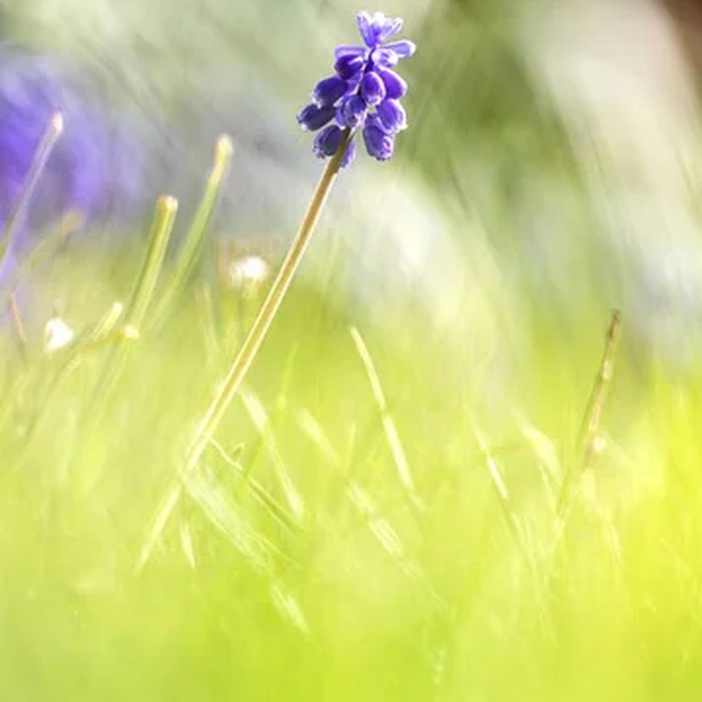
Give the true size of the grape hyacinth flower located at [336, 145] along its longest axis.
A) 111 mm
B) 66 mm
C) 321 mm
D) 189 mm
Answer: A
What's the depth to the blade of grass located at [591, 416]?
A) 264 mm
B) 506 mm
Answer: B
How wide do my fingers need to spread to hold the flower stalk?
Answer: 3 mm
